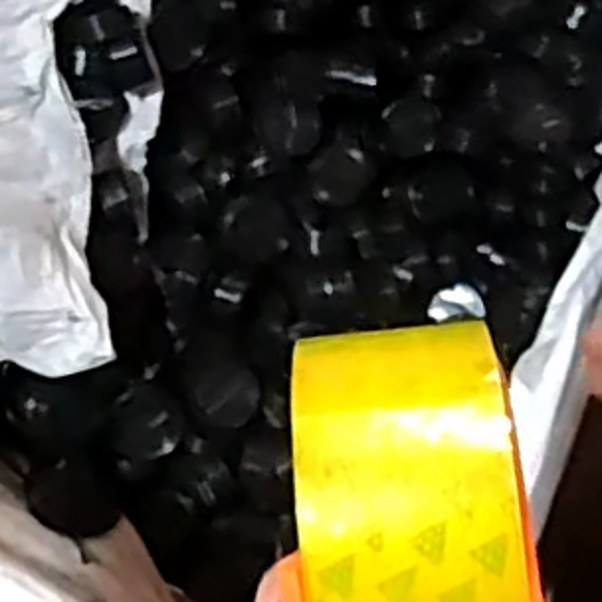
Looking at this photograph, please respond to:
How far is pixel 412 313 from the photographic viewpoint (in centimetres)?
115.4

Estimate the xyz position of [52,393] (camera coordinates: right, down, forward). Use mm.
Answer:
(-224, 82, 1014)

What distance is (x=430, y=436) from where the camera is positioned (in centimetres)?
26.0

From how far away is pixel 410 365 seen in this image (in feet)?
0.907

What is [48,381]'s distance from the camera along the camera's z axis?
101.1cm

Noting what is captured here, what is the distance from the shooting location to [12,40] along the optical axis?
38.46 inches

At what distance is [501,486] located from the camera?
10.14 inches

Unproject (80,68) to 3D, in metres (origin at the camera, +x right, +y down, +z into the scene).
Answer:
(-0.206, -0.218, 1.026)

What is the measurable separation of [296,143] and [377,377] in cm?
88.8

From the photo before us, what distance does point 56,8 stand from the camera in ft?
3.254

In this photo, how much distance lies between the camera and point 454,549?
0.848ft

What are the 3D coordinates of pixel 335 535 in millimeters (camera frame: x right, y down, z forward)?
(8, 54, 260)

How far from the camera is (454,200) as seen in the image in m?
1.165

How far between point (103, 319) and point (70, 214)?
0.346 feet
